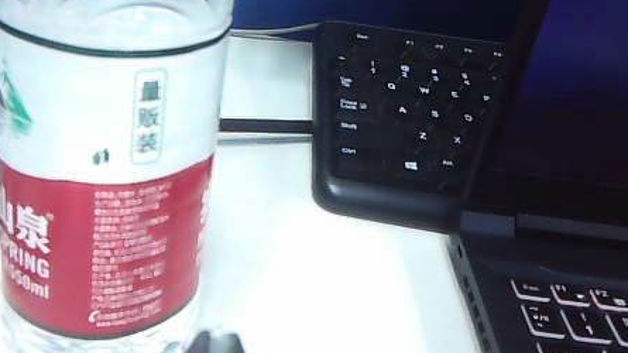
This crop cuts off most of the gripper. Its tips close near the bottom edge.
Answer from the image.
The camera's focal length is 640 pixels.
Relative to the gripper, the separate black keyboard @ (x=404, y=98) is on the right.
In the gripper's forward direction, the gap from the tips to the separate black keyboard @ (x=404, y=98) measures 9.8 in.
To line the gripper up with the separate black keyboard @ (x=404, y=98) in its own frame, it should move 3.0 in right and 4.1 in down.
